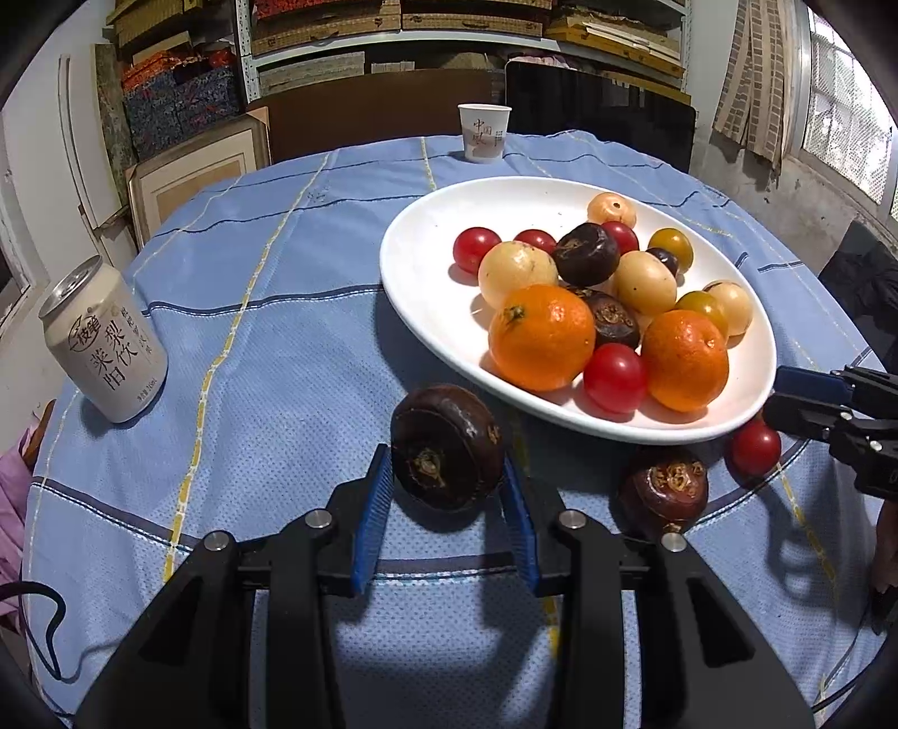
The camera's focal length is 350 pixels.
1. At what distance from the camera does the paper cup appear?
a) 1.581 metres
b) 0.771 metres
c) 0.376 metres
d) 0.184 metres
c)
2. What's the depth to the dark brown round fruit?
a) 0.208 metres
b) 0.103 metres
b)
3. Can I get the width of the dark brown round fruit?
a) 0.081 metres
b) 0.055 metres
c) 0.038 metres
c)
4. Tell me the distance between the camera and the white plate.
a) 0.180 metres
b) 0.104 metres
a)
